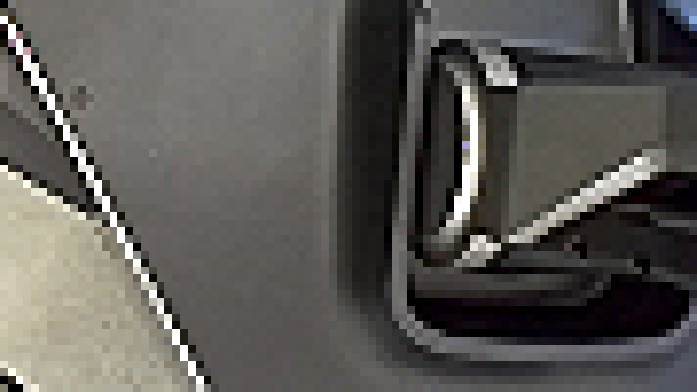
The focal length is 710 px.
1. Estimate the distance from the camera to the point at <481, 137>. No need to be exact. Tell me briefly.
That's 348 millimetres.
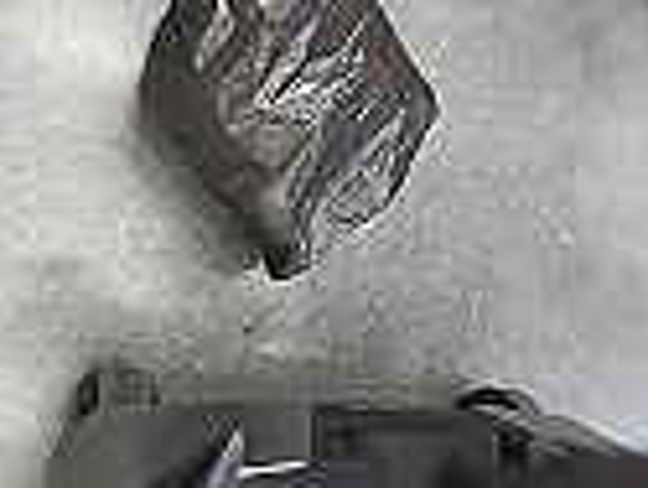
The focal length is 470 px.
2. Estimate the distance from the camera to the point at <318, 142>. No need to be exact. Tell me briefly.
That's 486 millimetres.
